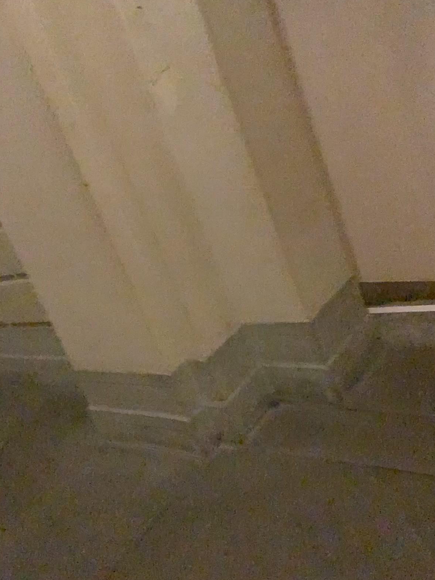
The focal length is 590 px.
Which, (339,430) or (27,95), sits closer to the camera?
(27,95)

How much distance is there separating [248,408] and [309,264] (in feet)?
1.88

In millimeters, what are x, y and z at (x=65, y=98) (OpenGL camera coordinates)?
(-455, 577, -1744)

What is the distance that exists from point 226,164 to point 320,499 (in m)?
1.05

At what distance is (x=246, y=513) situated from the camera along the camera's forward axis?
1766 millimetres

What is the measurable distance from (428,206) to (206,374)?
232cm

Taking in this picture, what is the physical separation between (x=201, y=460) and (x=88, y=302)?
0.69 metres

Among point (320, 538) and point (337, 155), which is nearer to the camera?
point (320, 538)

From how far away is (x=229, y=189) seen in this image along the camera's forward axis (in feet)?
6.33

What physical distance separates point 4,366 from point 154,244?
6.71 feet

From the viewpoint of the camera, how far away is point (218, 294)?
6.94 feet

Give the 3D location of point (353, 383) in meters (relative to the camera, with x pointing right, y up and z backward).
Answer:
(0.50, -0.34, -2.16)

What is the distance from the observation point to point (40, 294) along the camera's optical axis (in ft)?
7.55

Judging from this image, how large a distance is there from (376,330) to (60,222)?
4.30 feet

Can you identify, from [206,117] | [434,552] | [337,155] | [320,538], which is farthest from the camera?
[337,155]

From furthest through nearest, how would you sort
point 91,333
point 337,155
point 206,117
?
1. point 337,155
2. point 91,333
3. point 206,117

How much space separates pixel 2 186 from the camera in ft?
6.87

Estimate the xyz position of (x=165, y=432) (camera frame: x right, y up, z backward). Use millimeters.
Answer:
(-198, -545, -2254)

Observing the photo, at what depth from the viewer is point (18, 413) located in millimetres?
3070

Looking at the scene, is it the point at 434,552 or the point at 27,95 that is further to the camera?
the point at 27,95

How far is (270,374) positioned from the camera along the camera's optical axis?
2.18m

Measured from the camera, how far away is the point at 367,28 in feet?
10.7

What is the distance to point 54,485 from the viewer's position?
2.30 meters
